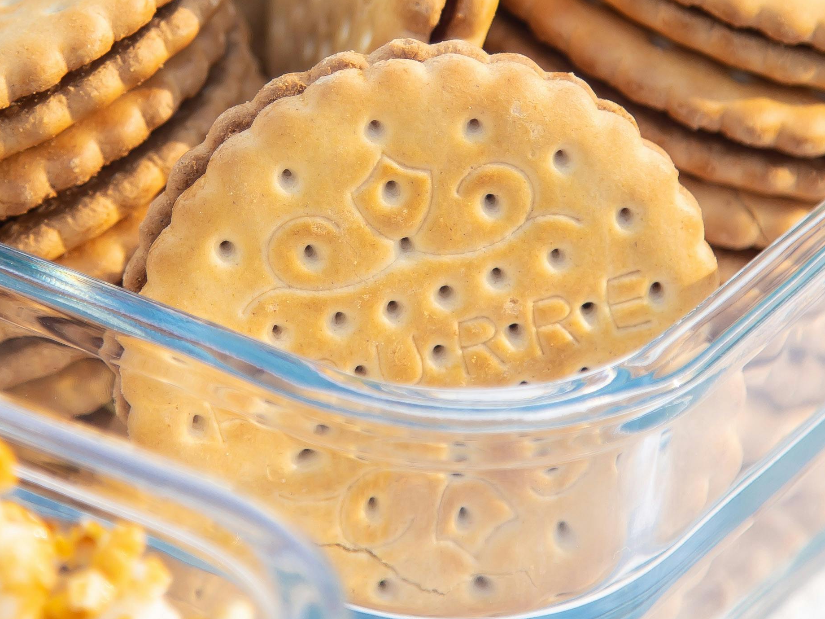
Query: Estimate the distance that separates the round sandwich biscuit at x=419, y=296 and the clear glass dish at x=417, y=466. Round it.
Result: 2 cm
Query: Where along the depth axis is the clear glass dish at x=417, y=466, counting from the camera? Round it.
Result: 36 cm
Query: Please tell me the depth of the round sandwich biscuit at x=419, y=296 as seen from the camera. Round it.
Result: 37 cm
